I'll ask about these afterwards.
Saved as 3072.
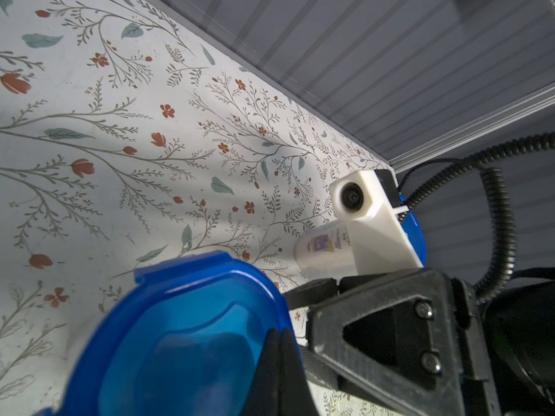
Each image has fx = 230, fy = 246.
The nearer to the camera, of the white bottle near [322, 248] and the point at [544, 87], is the white bottle near [322, 248].
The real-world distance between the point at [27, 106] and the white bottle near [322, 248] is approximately 30.5 centimeters.
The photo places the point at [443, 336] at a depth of 10.0 centimeters.
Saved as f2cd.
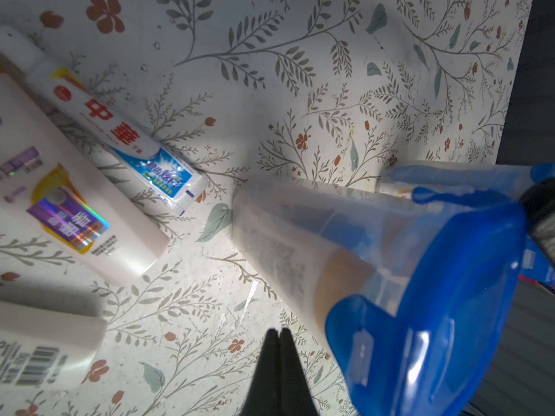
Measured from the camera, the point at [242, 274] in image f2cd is 20.0 centimeters away.
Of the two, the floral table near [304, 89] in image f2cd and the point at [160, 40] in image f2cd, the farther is the floral table near [304, 89] in image f2cd.
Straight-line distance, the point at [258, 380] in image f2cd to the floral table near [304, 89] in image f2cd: 18.7 centimeters.
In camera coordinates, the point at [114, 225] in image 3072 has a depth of 19.7 centimeters.
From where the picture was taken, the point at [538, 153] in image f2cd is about 44.8 centimeters away.
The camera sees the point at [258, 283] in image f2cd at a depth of 21.1 centimeters.
